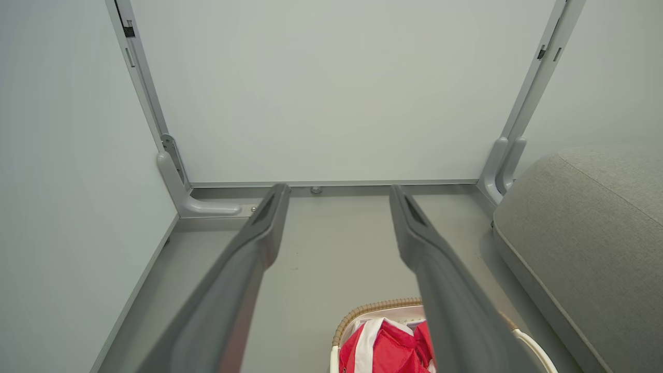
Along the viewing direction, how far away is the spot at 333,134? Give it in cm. roughly 68.0 centimetres
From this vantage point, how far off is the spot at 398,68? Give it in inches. roughly 23.6 inches
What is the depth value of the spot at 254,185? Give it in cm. roughly 74.5 centimetres
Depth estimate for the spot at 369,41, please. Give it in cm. roughly 56.1 centimetres
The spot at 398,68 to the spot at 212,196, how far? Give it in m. roughly 0.635 metres
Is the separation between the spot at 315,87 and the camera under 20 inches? no
